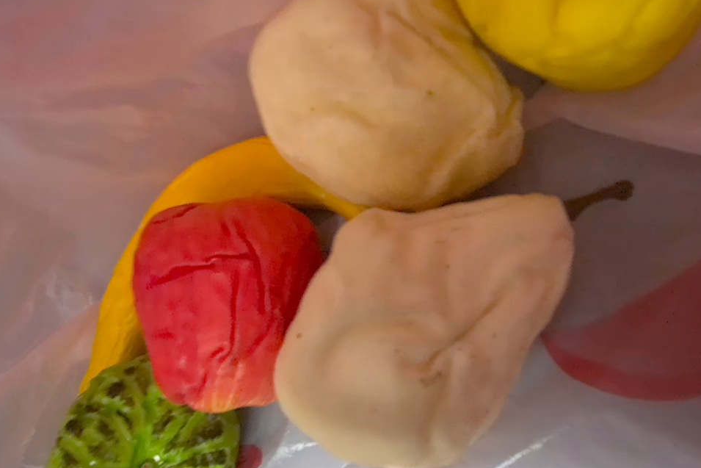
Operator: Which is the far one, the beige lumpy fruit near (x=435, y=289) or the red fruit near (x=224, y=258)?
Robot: The red fruit
